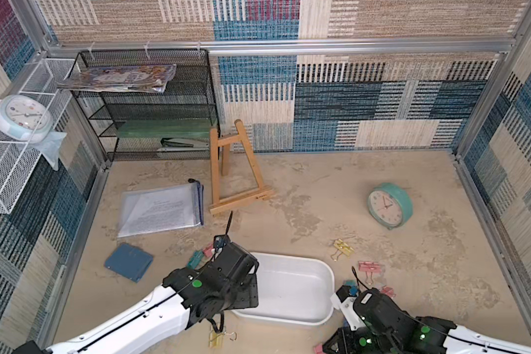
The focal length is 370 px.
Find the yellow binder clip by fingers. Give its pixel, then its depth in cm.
(346, 250), 98.3 cm
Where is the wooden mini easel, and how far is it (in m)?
(217, 204), 1.046 m
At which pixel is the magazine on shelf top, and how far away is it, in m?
(122, 78), 0.879 m
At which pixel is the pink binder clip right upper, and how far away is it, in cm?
(370, 268), 93.4 cm
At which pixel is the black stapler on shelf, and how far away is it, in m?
(166, 142), 1.126 m
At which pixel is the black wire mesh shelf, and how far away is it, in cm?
(140, 104), 109.1 cm
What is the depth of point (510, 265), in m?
1.021
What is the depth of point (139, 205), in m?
1.101
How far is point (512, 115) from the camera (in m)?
1.009
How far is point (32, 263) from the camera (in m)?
0.895
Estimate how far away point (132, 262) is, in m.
0.973
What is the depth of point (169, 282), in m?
0.568
